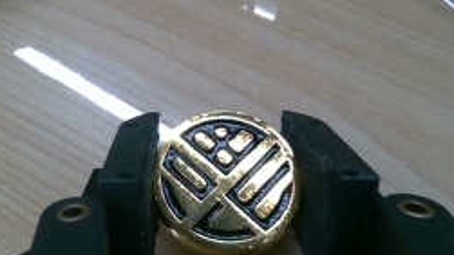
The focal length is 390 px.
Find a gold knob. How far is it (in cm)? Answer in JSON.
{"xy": [227, 194], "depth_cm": 8.0}
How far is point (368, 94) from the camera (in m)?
0.133
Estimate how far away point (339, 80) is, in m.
0.136
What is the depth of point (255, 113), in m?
0.130
